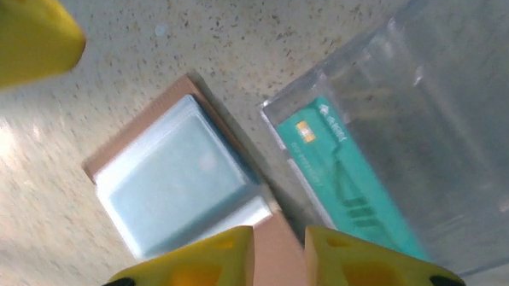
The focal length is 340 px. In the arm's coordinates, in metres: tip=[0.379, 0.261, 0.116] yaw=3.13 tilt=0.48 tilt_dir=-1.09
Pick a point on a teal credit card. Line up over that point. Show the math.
Teal credit card: pixel (344, 183)
Going straight down, the gripper lands at: (316, 180)
Gap right in the picture ≈ 0.015 m
Gap up in the picture ≈ 0.000 m
Picture right, in the arm's axes = (cos(yaw), sin(yaw)) = (cos(3.13), sin(3.13)) = (-1.000, 0.012)
Picture up, in the arm's axes = (-sin(yaw), cos(yaw)) = (-0.012, -1.000)
Move = gap right × picture right + gap up × picture up = 0.015 × (-1.000, 0.012) + 0.000 × (-0.012, -1.000) = (-0.015, 0.000) m
Target = tip + move = (0.379, 0.261) + (-0.015, 0.000) = (0.364, 0.261) m
Length of the move = √((-0.015)² + 0.000²) = 0.015 m
Already lined up (within 0.02 m)? 0.015 < 0.02, so yes
